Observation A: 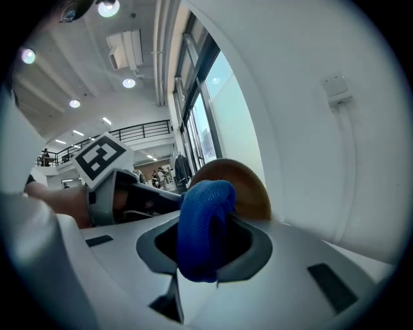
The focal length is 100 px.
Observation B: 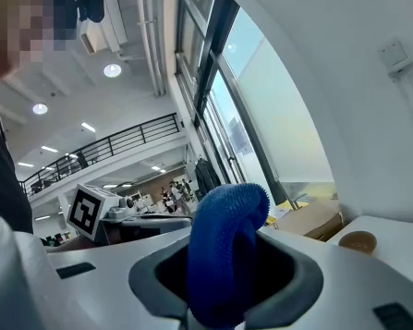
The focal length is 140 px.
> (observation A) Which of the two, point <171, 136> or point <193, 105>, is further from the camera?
Point <171, 136>.
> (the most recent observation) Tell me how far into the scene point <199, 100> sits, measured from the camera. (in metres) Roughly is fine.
2.7 m.
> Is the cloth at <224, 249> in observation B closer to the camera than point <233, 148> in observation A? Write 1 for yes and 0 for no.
1
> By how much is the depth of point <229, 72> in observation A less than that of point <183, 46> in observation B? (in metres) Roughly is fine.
2.2 m.
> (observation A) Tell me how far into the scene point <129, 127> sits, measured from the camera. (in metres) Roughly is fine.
4.0 m.
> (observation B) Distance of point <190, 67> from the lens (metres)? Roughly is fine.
3.2 m.
